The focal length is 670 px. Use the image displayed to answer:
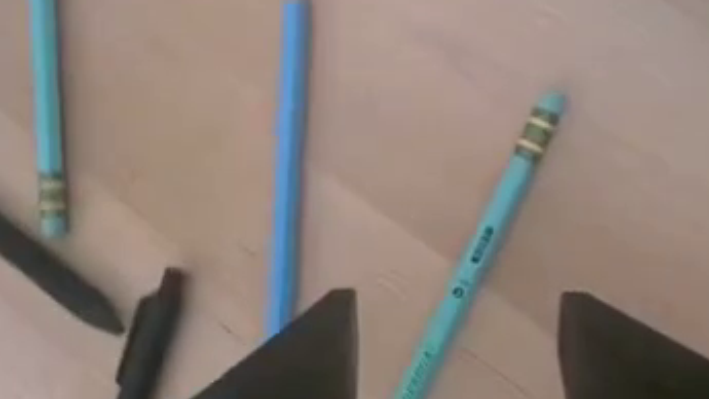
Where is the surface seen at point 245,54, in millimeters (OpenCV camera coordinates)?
(-33, -45, 211)

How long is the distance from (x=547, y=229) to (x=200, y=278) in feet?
0.354

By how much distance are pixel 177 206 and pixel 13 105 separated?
7.0cm

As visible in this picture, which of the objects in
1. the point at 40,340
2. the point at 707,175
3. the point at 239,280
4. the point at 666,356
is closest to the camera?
the point at 666,356

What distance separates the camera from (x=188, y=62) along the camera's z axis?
0.216 meters

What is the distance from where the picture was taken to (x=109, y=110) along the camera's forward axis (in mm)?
224

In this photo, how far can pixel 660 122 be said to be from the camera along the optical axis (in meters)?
0.176

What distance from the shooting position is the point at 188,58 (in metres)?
0.216

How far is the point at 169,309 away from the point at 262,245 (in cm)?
3.5

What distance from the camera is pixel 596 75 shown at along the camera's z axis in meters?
0.181

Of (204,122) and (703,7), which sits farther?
(204,122)

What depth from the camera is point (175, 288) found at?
212 mm

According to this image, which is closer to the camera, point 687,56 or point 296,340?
point 296,340

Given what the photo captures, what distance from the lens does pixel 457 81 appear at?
192mm

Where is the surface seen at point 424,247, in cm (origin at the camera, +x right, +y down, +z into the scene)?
(2.1, 1.4, 19.4)

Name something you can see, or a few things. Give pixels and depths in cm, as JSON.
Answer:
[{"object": "teal pencil", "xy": [477, 260], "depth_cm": 18.9}, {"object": "blue pencil", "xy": [286, 149], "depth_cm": 20.3}]

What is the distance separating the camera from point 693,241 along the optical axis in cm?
17.3

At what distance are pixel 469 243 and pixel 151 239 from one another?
4.02 inches
